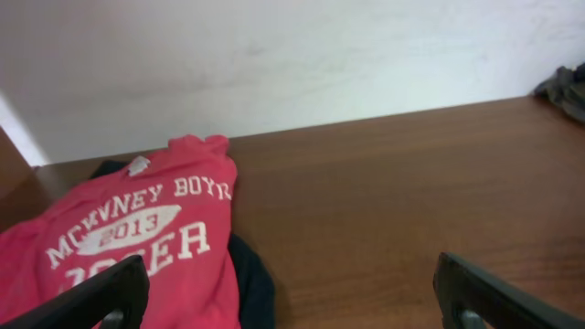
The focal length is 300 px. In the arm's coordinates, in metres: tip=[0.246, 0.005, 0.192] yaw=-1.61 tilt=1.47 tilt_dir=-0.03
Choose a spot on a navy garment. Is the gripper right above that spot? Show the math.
Navy garment: at (254, 280)
Going straight down, the gripper lands: below the picture
Offset right in the picture ≈ -0.063 m
Offset up in the picture ≈ 0.139 m
Picture right, in the arm's axes = (cos(yaw), sin(yaw)) = (cos(-1.61), sin(-1.61)) = (-0.039, -0.999)
Picture up, in the arm's axes = (-sin(yaw), cos(yaw)) = (0.999, -0.039)
Move = offset right × picture right + offset up × picture up = -0.063 × (-0.039, -0.999) + 0.139 × (0.999, -0.039) = (0.141, 0.058) m
New position = tip + move = (0.246, 0.005) + (0.141, 0.058) = (0.387, 0.063) m
Distance to move = √(0.141² + 0.058²) = 0.152 m
Lined up (within 0.02 m)? 0.152 ≥ 0.02, so no
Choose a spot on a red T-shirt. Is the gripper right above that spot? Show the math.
Red T-shirt: at (149, 211)
Going straight down, the gripper lands: below the picture
Offset right in the picture ≈ -0.233 m
Offset up in the picture ≈ 0.265 m
Picture right, in the arm's axes = (cos(yaw), sin(yaw)) = (cos(-1.61), sin(-1.61)) = (-0.039, -0.999)
Picture up, in the arm's axes = (-sin(yaw), cos(yaw)) = (0.999, -0.039)
Move = offset right × picture right + offset up × picture up = -0.233 × (-0.039, -0.999) + 0.265 × (0.999, -0.039) = (0.274, 0.222) m
New position = tip + move = (0.246, 0.005) + (0.274, 0.222) = (0.520, 0.227) m
Distance to move = √(0.274² + 0.222²) = 0.353 m
Lined up (within 0.02 m)? 0.353 ≥ 0.02, so no
